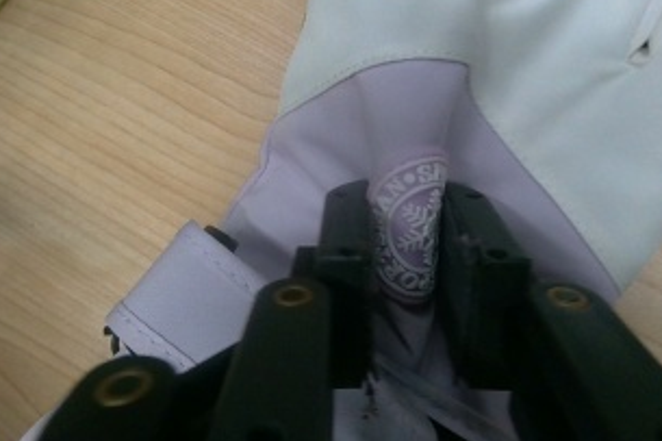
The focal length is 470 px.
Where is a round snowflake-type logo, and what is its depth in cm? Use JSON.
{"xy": [404, 196], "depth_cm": 9.3}
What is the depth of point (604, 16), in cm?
10.9
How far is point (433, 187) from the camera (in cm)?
9.4
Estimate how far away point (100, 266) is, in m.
0.171
